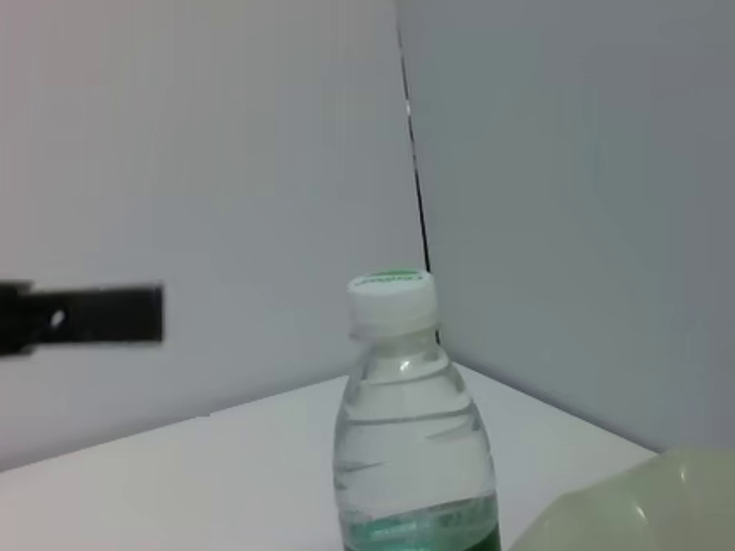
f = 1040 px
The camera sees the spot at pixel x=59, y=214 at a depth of 74 centimetres.
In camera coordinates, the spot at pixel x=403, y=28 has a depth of 81 centimetres.
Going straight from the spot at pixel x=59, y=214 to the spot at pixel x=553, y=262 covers 34 centimetres.
